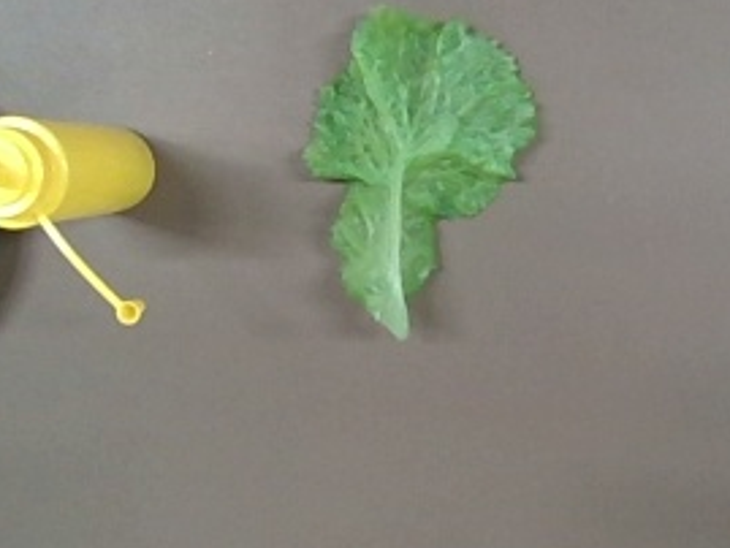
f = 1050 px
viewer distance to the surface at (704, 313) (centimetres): 58
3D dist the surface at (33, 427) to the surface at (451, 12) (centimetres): 33
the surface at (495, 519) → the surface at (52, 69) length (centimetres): 35
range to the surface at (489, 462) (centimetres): 60
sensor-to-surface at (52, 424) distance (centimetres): 62
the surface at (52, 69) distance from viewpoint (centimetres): 59
